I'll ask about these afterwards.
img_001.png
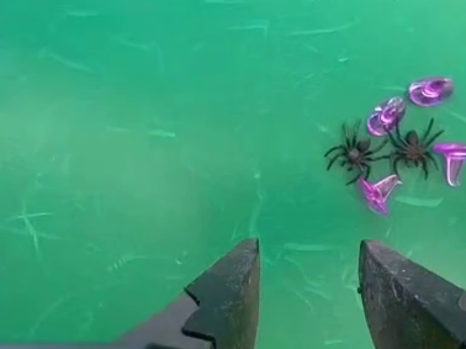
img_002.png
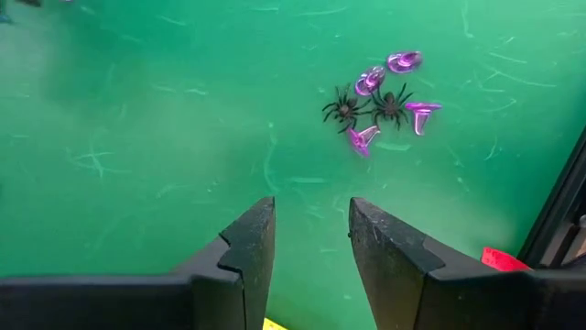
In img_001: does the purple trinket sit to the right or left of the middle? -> right
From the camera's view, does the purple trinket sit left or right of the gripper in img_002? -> right
